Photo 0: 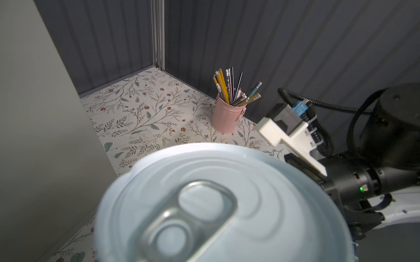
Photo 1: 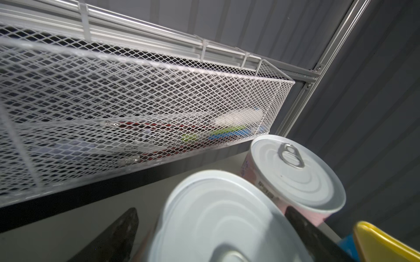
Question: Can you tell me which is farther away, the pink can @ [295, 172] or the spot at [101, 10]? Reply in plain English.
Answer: Looking at the pink can @ [295, 172] and the spot at [101, 10], the one further back is the spot at [101, 10].

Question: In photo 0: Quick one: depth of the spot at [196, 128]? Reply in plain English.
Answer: Along the camera's viewing axis, the spot at [196, 128] is 50.1cm out.

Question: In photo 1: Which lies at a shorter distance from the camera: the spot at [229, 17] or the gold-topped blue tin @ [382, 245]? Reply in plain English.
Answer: Measured from the camera, the closer of the spot at [229, 17] and the gold-topped blue tin @ [382, 245] is the gold-topped blue tin @ [382, 245].

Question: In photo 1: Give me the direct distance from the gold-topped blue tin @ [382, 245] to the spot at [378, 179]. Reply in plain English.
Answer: Between the gold-topped blue tin @ [382, 245] and the spot at [378, 179], the distance is 56.1cm.

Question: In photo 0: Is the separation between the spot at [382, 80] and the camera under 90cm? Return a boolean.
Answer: true

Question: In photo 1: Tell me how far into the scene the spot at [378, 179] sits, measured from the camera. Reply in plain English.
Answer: The depth of the spot at [378, 179] is 46.9cm.

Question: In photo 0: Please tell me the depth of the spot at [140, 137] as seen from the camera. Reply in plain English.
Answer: Along the camera's viewing axis, the spot at [140, 137] is 43.1cm out.

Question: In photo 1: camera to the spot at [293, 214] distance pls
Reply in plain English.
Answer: The scene depth at the spot at [293, 214] is 8.5cm.

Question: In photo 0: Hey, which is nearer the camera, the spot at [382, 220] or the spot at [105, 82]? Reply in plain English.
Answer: Of the spot at [382, 220] and the spot at [105, 82], nearest the camera position is the spot at [382, 220].

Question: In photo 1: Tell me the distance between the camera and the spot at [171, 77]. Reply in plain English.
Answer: The spot at [171, 77] has a depth from the camera of 11.9cm.

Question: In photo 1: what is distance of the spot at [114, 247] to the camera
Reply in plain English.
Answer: The scene depth at the spot at [114, 247] is 7.2cm.

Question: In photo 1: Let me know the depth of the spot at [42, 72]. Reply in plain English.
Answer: The spot at [42, 72] appears at a camera distance of 8.0cm.

